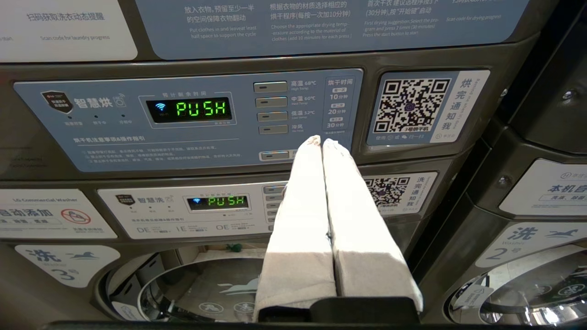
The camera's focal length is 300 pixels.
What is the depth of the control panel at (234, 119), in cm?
27.2
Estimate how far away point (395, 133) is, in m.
0.31
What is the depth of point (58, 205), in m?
0.36
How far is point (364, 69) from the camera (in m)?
0.25
